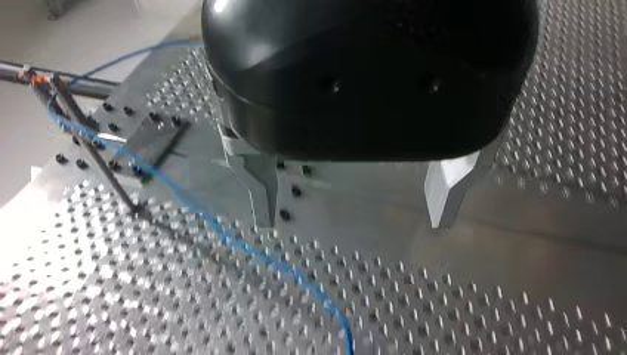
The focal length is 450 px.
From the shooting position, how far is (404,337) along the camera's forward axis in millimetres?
351

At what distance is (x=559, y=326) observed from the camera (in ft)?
1.14

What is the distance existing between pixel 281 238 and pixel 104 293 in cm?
16.1

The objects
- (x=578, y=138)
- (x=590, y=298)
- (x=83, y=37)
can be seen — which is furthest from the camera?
(x=83, y=37)

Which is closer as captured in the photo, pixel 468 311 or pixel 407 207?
pixel 468 311

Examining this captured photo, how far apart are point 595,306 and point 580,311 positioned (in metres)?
0.01

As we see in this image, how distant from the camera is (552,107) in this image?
1.623ft

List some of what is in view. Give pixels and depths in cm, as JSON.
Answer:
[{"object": "clip", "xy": [45, 82], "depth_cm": 32.5}]

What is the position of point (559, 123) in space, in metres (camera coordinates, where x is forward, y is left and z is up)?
(0.479, -0.256, 0.072)

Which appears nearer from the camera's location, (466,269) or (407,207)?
(466,269)

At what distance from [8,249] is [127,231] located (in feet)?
0.38

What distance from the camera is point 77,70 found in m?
1.81

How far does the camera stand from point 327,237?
1.355 ft

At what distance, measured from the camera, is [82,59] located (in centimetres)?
184.6

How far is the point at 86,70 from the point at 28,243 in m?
1.60

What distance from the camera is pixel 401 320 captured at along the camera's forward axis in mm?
361

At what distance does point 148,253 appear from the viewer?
1.369 ft

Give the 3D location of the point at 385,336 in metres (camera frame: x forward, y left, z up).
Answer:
(0.353, -0.052, -0.114)
